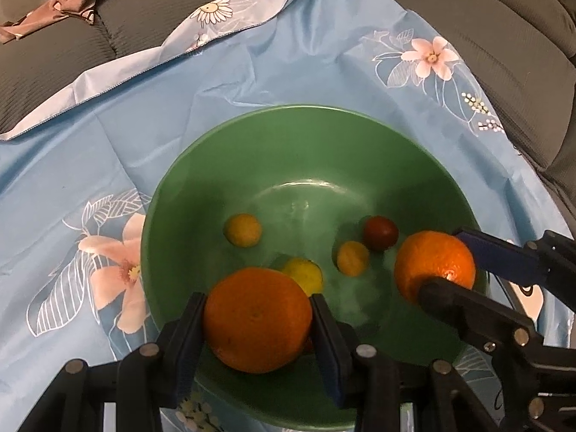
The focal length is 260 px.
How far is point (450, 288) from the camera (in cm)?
8.0
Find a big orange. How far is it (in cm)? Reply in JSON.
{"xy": [258, 318], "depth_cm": 9.0}
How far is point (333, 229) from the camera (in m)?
0.209
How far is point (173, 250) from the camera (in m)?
0.155
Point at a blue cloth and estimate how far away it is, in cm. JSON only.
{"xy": [46, 194], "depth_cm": 24.3}
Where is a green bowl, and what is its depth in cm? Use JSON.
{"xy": [303, 134], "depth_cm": 19.5}
